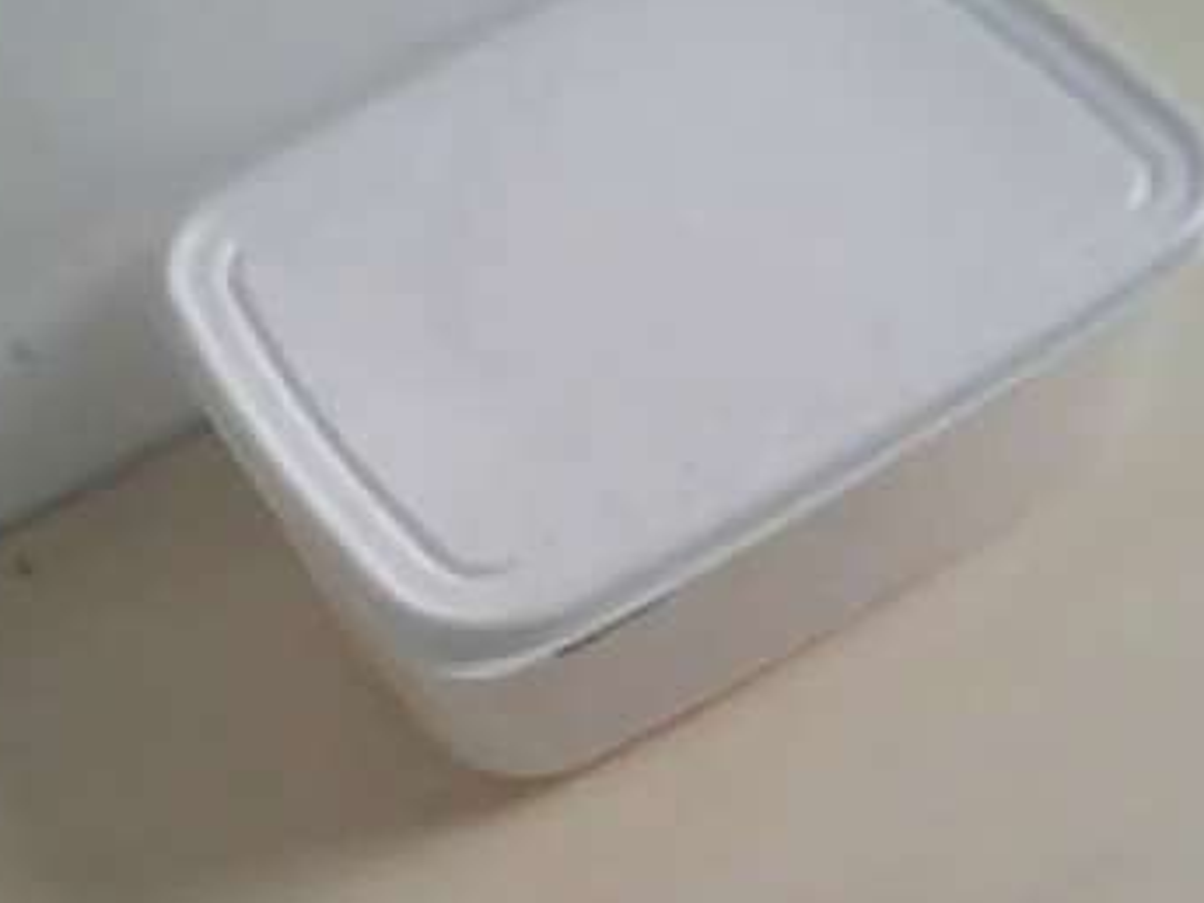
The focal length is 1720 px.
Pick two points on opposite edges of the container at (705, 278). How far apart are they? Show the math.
Physical size ≈ 14.8 cm
Edge pixels: (555, 4), (898, 594)
Apparent size = sqrt((898 - 555)^2 + (594 - 4)^2) = 682 px
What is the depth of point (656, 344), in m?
0.323
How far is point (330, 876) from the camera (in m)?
0.345
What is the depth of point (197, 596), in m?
0.386
